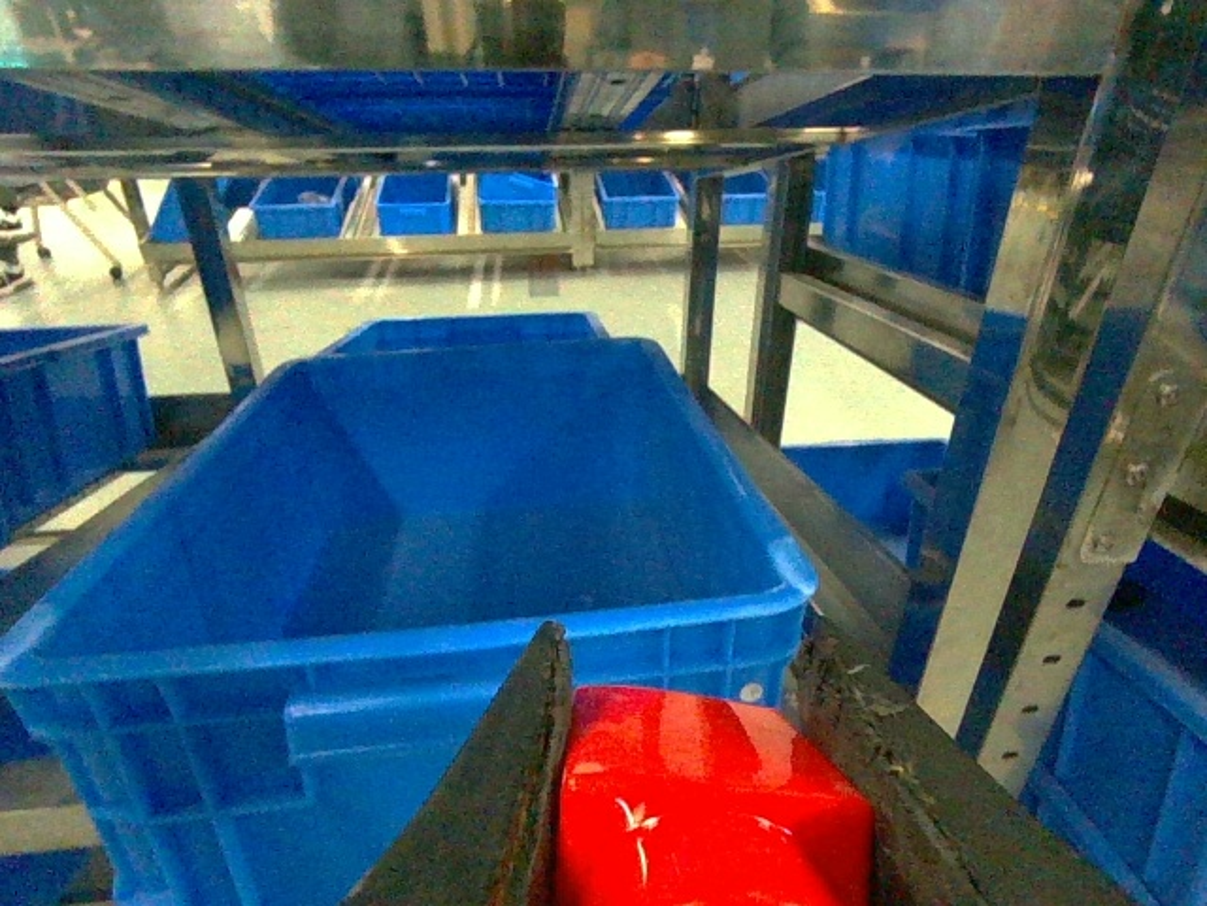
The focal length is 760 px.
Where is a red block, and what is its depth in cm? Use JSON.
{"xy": [706, 805], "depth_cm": 7.1}
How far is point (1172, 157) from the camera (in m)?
0.323
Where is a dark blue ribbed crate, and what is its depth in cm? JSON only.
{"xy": [434, 567], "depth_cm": 66.4}
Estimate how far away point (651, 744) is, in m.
0.080
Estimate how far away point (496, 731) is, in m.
0.073
